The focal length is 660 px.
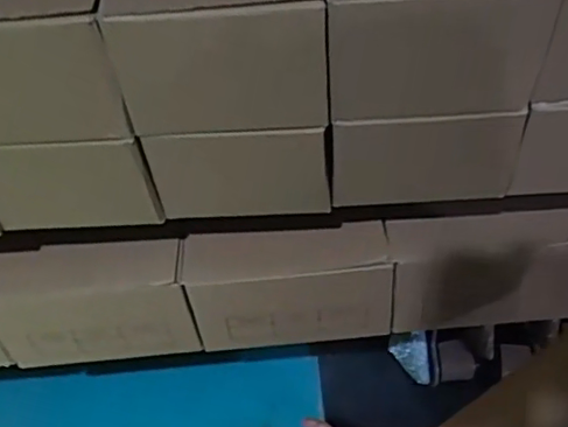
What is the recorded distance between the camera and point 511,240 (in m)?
0.60

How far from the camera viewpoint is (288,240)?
0.63m

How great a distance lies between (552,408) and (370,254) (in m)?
0.20

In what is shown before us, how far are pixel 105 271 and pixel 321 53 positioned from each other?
30.4cm

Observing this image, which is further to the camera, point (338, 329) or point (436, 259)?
point (338, 329)

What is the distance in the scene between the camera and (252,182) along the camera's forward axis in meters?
0.52

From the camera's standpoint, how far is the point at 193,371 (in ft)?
2.98

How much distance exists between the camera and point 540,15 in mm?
415

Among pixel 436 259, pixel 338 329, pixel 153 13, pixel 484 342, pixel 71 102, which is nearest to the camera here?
pixel 153 13

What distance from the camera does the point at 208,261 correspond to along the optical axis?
24.24 inches

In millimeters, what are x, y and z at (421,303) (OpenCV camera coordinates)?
(134, 89, 640)

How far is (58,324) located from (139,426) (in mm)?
322

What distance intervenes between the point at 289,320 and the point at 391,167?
0.685 ft

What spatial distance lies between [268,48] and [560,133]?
227mm

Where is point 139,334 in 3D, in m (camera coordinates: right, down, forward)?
(-0.142, 0.119, 0.645)

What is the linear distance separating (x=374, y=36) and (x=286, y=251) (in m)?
0.25

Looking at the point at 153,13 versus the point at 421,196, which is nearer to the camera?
the point at 153,13

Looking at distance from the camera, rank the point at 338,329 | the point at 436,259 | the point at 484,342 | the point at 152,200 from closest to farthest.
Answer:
the point at 152,200, the point at 436,259, the point at 338,329, the point at 484,342

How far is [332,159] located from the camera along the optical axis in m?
0.51

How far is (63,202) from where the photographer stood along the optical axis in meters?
0.53

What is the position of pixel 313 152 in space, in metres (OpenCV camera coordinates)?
(0.022, -0.044, 0.495)

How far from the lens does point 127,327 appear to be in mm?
636

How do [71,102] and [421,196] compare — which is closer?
[71,102]
